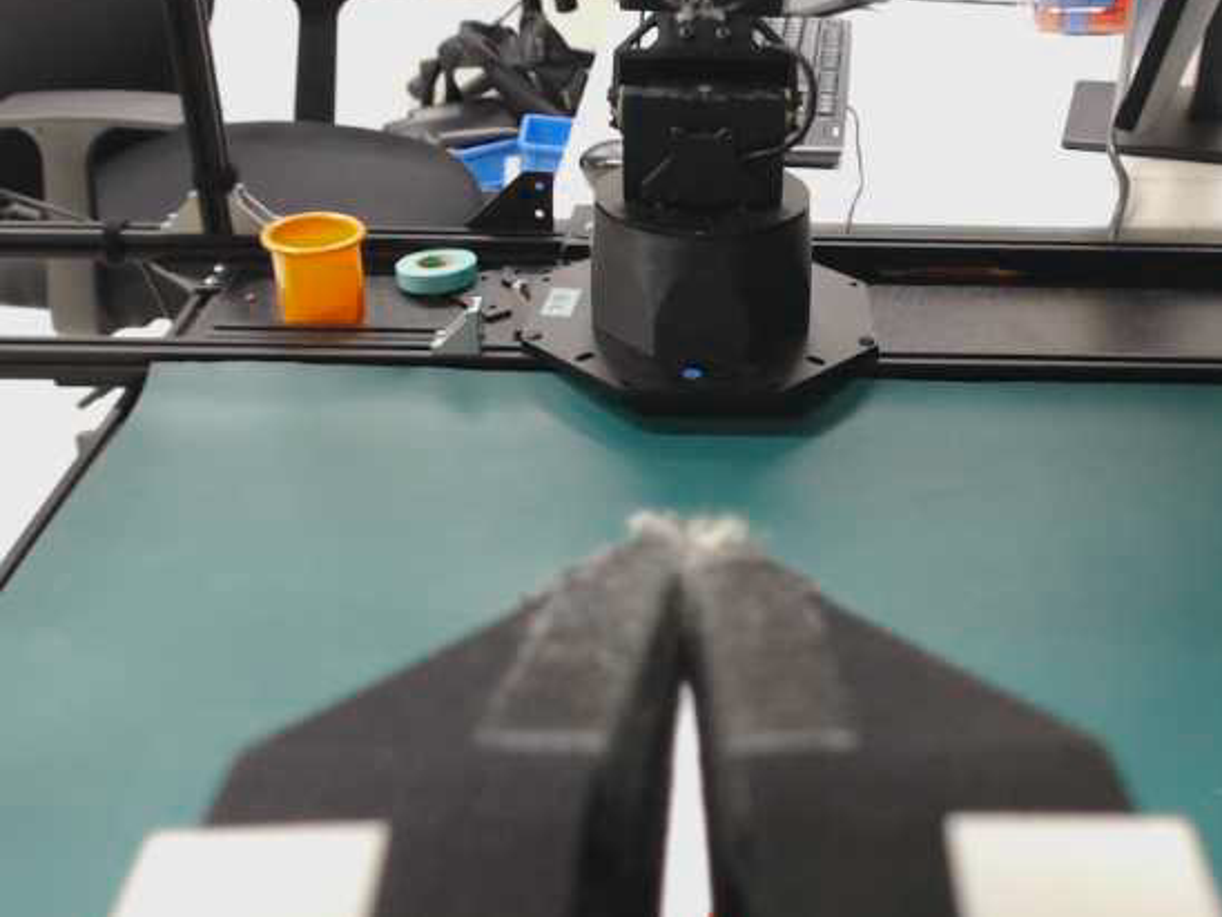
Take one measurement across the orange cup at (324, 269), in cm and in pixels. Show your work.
Physical span ≈ 5.4 cm
Edge pixels: (273, 269), (364, 269)
Span in pixels = 364 - 273 = 91 px
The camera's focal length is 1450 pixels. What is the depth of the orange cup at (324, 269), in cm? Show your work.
Distance from the camera = focal length * physical span / span in pixels = 1450 * 5.4 / 91 = 86.0 cm
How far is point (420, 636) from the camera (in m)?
0.62
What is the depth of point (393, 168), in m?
1.56
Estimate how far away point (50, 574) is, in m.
0.66
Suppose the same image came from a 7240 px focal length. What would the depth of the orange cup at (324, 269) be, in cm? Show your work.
Distance from the camera = focal length * physical span / span in pixels = 7240 * 5.4 / 91 = 429.6 cm
